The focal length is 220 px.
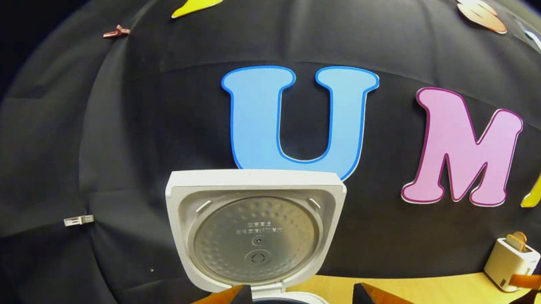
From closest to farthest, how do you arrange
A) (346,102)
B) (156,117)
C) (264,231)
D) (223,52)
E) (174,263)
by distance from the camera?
(264,231) < (346,102) < (223,52) < (156,117) < (174,263)

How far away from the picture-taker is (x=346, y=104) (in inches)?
16.33

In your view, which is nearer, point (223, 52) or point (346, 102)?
point (346, 102)

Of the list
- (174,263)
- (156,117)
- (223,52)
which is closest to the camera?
(223,52)

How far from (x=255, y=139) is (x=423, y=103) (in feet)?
1.228

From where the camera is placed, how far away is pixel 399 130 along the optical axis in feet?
1.286

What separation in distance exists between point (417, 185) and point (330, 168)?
0.209 meters

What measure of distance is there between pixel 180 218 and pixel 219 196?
6.0 cm

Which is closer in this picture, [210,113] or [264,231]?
[264,231]

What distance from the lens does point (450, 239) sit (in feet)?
1.297

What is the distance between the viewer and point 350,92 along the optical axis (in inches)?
16.14

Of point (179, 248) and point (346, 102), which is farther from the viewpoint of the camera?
point (346, 102)

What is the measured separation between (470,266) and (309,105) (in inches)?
30.24

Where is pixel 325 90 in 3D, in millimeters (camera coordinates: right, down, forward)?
(108, -151, 426)

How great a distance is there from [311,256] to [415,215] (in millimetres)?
302

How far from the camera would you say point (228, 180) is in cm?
24.6

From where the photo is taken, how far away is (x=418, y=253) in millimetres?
433

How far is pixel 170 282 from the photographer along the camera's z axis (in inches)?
22.04

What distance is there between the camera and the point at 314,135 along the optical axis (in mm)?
444

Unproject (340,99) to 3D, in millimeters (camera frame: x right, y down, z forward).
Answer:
(138, -127, 417)

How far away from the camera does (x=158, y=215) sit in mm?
580

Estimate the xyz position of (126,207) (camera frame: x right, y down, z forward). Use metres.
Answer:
(-0.451, 0.158, 0.536)

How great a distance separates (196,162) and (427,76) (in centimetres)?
58.6
